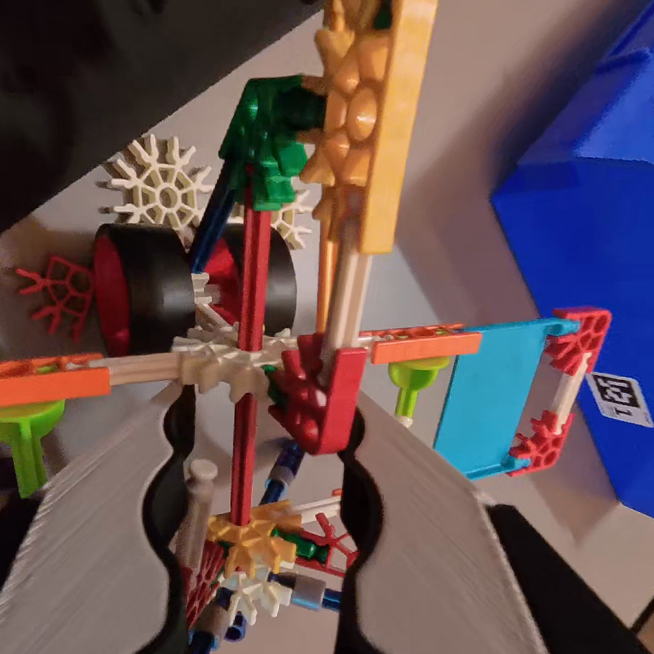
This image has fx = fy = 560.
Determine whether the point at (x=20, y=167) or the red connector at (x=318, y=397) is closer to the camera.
The red connector at (x=318, y=397) is closest.
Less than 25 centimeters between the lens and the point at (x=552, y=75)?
No.
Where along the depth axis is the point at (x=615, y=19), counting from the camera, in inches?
That's 13.2 inches.
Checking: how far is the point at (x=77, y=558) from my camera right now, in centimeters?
7.3 centimeters, roughly.
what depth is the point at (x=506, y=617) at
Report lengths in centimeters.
About 7.0 centimeters from the camera.
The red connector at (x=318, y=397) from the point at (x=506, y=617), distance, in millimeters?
Close to 52 millimeters.
